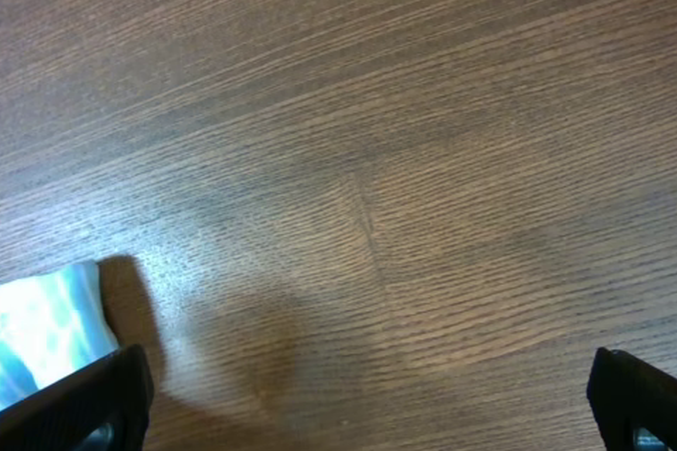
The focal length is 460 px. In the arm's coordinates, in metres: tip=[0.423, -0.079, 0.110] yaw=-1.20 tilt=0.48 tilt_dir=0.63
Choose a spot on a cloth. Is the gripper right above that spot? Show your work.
Cloth: at (23, 331)
Spot straight below the gripper: (416, 284)
Error right in the picture ≈ -0.214 m
Error up in the picture ≈ -0.032 m
Picture right, in the arm's axes = (cos(yaw), sin(yaw)) = (cos(-1.20), sin(-1.20)) = (0.362, -0.932)
Picture up, in the arm's axes = (-sin(yaw), cos(yaw)) = (0.932, 0.362)
Move = error right · picture right + error up · picture up = -0.214 · (0.362, -0.932) + (-0.032) · (0.932, 0.362) = (-0.107, 0.188) m
Target = tip + move = (0.423, -0.079) + (-0.107, 0.188) = (0.316, 0.109) m
Length of the move = √((-0.107)² + 0.188²) = 0.216 m
Lined up (within 0.02 m)? 0.216 ≥ 0.02, so no
